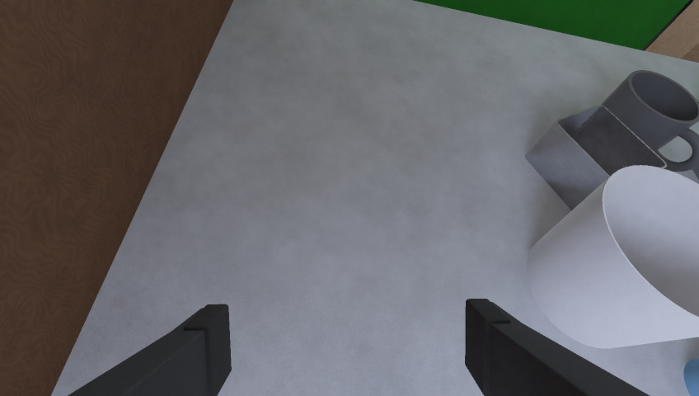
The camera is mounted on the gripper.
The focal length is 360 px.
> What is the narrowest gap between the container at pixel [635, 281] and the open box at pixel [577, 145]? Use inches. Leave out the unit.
0.8
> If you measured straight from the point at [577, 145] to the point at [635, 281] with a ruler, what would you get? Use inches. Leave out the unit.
5.9
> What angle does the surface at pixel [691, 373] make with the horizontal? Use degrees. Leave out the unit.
90
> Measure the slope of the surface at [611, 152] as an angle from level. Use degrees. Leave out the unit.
90
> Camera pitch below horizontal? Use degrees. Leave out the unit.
56
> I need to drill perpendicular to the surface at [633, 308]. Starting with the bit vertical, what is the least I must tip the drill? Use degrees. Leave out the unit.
86
